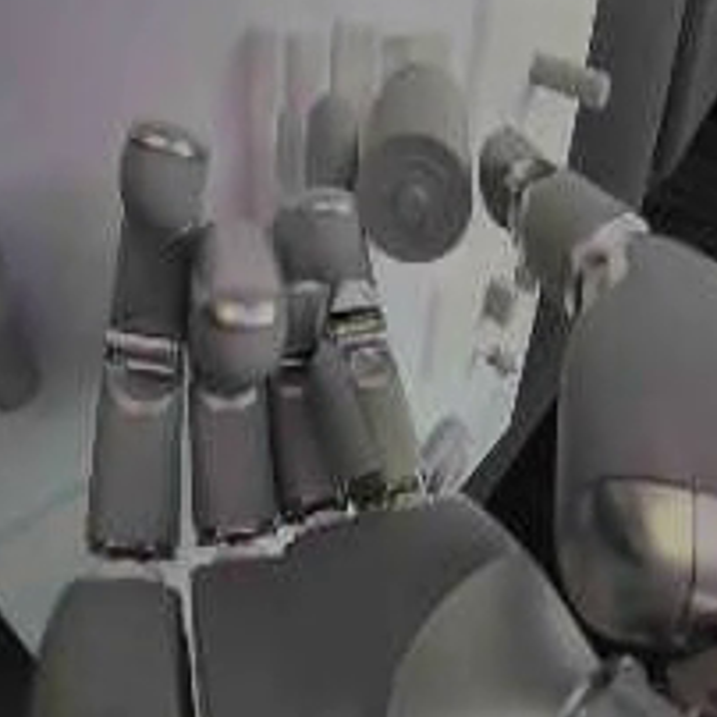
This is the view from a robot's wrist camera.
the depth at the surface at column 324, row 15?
Relative to the camera, the surface at column 324, row 15 sits at a depth of 13.3 cm.
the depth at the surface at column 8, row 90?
Relative to the camera, the surface at column 8, row 90 sits at a depth of 8.7 cm.
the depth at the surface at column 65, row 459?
Relative to the camera, the surface at column 65, row 459 sits at a depth of 13.9 cm.
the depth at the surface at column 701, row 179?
Relative to the camera, the surface at column 701, row 179 sits at a depth of 162.7 cm.
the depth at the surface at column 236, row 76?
Relative to the camera, the surface at column 236, row 76 sits at a depth of 12.4 cm.
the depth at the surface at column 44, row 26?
Relative to the camera, the surface at column 44, row 26 sits at a depth of 8.6 cm.
